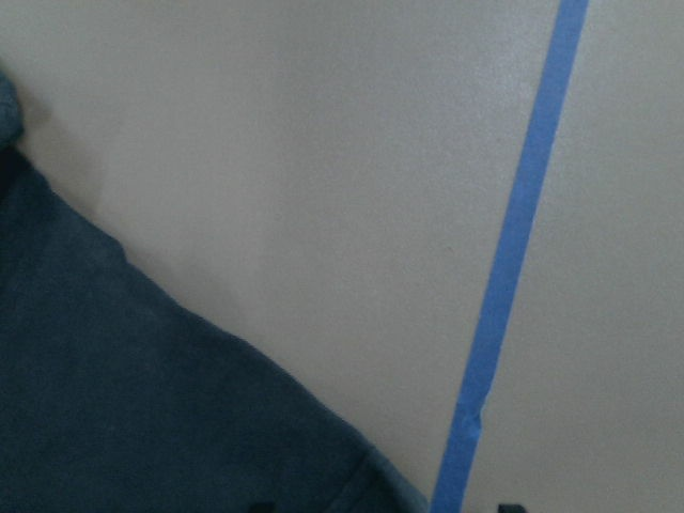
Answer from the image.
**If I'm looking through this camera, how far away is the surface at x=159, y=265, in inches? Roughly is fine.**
Depth: 7 in.

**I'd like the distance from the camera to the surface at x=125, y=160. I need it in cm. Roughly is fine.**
Somewhere near 19 cm.

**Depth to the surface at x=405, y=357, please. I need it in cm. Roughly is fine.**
About 18 cm from the camera.

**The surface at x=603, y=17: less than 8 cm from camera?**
Nope.

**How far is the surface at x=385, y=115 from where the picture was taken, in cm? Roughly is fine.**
Somewhere near 19 cm.

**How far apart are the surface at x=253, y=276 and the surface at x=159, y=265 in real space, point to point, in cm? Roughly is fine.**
I get 4 cm.

